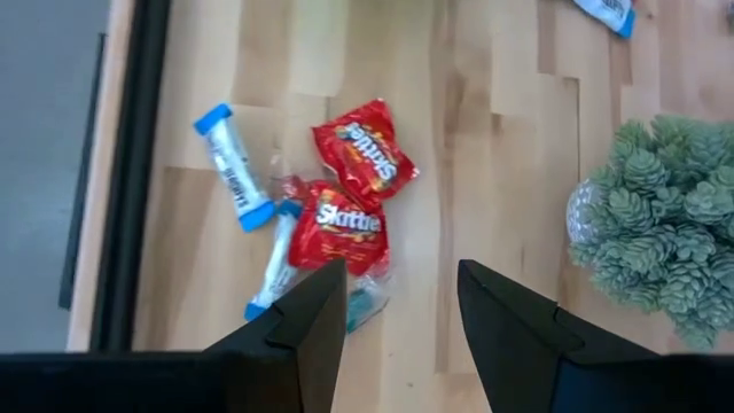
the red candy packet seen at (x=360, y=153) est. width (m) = 0.052
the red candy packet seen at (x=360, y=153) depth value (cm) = 28.7
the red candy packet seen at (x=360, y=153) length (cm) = 7.6
